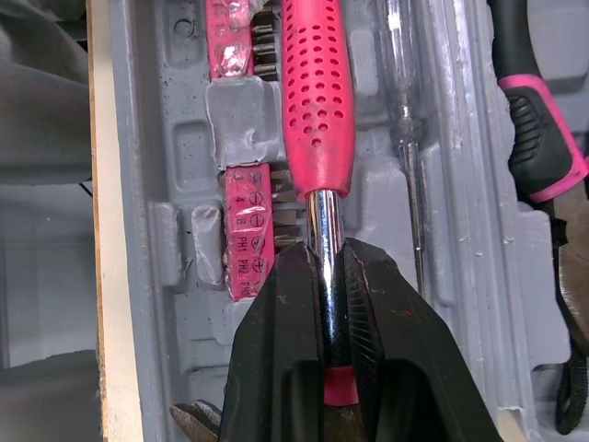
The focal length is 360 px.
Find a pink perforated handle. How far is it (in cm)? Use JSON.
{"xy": [317, 94], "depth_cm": 10.9}
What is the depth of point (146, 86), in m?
0.133
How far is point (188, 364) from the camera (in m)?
0.133
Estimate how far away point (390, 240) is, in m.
0.124
